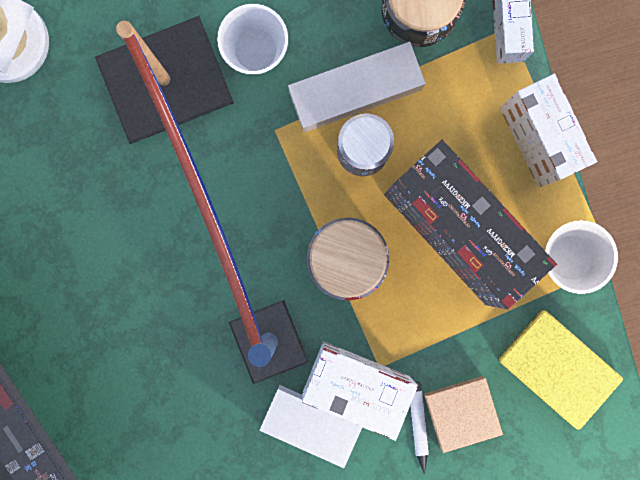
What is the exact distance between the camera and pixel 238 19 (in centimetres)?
180.5

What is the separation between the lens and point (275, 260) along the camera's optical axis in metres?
1.86

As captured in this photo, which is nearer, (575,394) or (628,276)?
(575,394)

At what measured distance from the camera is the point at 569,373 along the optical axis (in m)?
1.83

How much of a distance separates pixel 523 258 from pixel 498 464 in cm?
30.7

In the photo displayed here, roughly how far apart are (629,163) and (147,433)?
3.008 ft

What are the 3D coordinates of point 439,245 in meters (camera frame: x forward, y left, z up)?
(1.745, -0.114, -0.005)

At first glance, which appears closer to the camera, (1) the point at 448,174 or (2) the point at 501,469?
(1) the point at 448,174

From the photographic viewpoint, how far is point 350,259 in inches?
68.36

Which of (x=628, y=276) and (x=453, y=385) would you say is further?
(x=628, y=276)

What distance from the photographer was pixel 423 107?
1.86 metres

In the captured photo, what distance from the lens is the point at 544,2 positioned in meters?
2.49

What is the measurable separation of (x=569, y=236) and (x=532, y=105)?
21.1 cm

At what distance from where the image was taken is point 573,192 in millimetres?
1863

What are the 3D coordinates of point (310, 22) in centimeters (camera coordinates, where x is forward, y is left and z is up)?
(186.7, 1.0, 22.2)

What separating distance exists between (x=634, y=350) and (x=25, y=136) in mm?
988

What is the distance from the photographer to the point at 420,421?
6.059ft
